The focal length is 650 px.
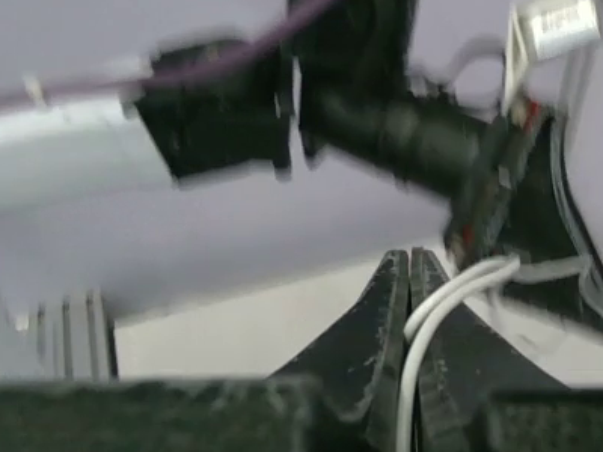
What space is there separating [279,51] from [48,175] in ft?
0.448

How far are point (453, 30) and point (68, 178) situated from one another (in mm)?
604

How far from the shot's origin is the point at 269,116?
33.2 centimetres

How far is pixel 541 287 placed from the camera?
0.304 m

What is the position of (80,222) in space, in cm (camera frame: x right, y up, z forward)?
(-27.4, 0.8, 87.2)

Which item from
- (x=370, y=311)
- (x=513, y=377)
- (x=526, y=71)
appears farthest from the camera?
(x=526, y=71)

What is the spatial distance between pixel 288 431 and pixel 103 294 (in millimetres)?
965

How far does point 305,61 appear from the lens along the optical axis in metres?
0.320

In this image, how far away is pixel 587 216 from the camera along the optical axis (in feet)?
3.260

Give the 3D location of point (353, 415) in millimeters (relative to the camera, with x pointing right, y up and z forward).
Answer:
(3, -12, 41)

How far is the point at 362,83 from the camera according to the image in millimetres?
317

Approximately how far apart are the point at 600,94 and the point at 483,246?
0.712 m

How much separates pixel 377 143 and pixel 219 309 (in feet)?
2.025

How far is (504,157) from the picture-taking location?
11.45 inches

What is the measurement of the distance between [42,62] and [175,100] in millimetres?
474

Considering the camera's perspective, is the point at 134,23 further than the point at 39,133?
Yes

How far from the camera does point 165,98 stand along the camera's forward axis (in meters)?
0.325

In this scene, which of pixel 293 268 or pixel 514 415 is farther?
pixel 293 268

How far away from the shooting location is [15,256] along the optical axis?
2.898 feet

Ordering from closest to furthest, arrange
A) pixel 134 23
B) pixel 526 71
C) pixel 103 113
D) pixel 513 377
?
pixel 513 377, pixel 526 71, pixel 103 113, pixel 134 23

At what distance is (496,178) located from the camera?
0.292 metres

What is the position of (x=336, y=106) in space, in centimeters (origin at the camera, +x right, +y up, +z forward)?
(1.8, 6.2, 33.3)

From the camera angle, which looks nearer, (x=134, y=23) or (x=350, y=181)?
(x=134, y=23)
